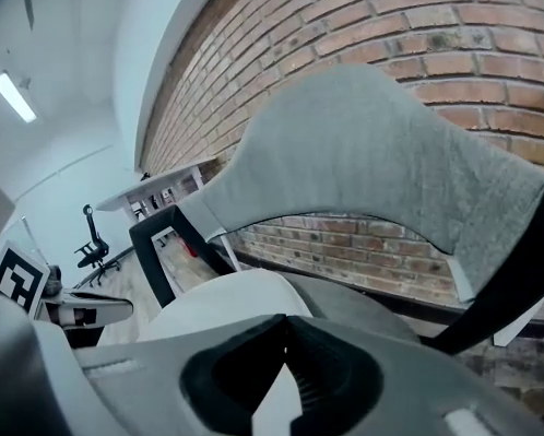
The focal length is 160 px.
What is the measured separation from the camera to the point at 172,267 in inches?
64.26

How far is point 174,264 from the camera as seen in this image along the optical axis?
5.392 ft

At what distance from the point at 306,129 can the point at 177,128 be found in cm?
114.1

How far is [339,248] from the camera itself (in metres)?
0.579

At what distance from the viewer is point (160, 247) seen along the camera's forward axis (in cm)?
229.1

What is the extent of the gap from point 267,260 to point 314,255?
0.390 meters

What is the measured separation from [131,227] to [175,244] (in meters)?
2.249

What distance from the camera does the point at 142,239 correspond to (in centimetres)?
27.5

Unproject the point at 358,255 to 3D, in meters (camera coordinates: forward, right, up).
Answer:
(0.530, 0.309, -0.128)

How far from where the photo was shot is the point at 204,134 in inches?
32.84

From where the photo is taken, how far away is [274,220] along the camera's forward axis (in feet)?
2.496

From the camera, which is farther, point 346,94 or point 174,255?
point 174,255

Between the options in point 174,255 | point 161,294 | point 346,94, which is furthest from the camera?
point 174,255

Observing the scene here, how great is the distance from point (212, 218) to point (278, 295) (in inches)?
8.75

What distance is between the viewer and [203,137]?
848 mm

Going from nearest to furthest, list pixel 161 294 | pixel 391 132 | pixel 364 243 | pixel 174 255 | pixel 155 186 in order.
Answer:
1. pixel 391 132
2. pixel 161 294
3. pixel 364 243
4. pixel 155 186
5. pixel 174 255

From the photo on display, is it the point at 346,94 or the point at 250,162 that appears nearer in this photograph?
the point at 346,94

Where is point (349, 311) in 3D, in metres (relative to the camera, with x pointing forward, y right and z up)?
(0.195, 0.108, -0.131)

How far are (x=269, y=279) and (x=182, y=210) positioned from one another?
0.754ft

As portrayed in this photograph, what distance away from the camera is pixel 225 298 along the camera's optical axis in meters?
0.257

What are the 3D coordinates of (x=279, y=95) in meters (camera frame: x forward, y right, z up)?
(0.298, 0.011, 0.249)

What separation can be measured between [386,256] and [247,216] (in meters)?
0.450

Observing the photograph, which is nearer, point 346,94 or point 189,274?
point 346,94
